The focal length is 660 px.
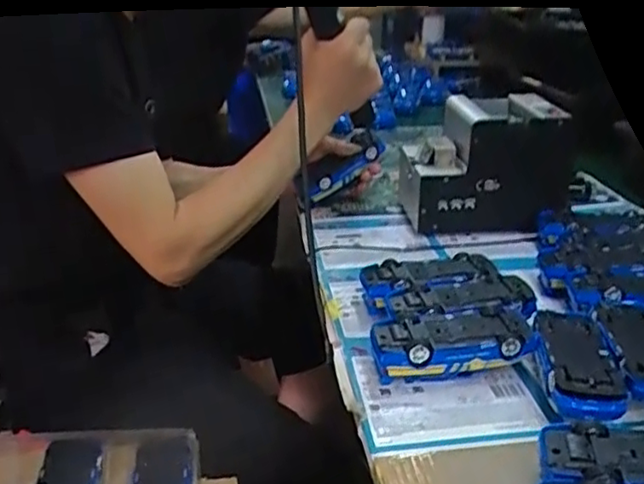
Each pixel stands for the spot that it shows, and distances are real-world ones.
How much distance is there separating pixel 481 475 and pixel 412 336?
0.127 metres

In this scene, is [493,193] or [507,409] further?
[493,193]

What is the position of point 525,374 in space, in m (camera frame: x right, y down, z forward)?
(0.169, 0.110, 0.549)

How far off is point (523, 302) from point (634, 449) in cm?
18.7

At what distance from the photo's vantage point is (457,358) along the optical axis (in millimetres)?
528

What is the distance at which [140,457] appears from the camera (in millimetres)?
631

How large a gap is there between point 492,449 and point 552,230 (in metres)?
0.366

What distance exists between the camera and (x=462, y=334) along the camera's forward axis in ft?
1.789

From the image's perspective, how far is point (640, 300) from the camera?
1.955 feet

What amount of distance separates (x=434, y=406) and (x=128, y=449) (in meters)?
0.312

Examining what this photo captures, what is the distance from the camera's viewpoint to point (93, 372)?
0.835 metres

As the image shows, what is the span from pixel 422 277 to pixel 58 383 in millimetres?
488

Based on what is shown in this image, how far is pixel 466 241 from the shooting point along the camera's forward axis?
82.5 cm

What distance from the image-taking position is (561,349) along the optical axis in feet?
1.684

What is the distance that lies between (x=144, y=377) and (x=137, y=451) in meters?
0.220

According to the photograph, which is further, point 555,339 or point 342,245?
point 342,245

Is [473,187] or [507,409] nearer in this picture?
[507,409]

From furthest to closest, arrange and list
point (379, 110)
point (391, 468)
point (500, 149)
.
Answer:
point (379, 110)
point (500, 149)
point (391, 468)

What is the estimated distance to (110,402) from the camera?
0.849m

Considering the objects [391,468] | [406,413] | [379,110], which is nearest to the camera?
[391,468]

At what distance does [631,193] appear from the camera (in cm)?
100.9

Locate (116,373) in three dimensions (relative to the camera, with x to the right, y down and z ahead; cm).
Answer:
(-26.3, 16.8, 84.1)

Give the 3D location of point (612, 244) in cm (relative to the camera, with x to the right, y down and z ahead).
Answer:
(31.5, 0.2, 71.4)
